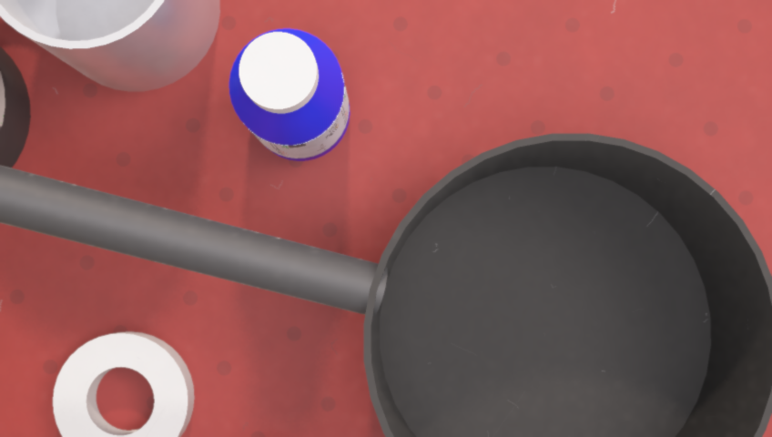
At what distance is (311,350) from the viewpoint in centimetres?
59.0

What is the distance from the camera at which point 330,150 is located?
594 mm

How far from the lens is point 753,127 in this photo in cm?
59.4

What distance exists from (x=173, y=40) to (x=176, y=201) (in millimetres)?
92

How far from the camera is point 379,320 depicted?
582 millimetres

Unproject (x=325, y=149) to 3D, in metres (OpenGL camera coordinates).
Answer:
(-0.029, 0.032, -0.577)

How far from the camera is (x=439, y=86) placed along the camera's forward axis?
0.59 meters

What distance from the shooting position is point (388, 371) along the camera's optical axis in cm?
58.5

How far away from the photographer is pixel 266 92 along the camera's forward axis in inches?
18.69

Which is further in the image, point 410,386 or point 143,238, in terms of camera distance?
point 410,386

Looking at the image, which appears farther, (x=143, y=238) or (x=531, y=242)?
(x=531, y=242)

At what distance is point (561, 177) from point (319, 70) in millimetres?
152

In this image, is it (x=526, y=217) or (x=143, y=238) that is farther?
(x=526, y=217)

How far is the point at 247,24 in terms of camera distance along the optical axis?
0.60m

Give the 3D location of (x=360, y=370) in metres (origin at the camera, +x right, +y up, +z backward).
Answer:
(-0.012, -0.073, -0.589)

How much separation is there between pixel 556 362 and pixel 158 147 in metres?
0.22

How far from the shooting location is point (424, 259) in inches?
23.13

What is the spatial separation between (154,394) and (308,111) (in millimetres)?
165

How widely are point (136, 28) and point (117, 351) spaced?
0.540ft

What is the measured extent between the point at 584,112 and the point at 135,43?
0.22 m

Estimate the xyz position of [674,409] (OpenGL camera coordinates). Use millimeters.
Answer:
(137, -91, -583)
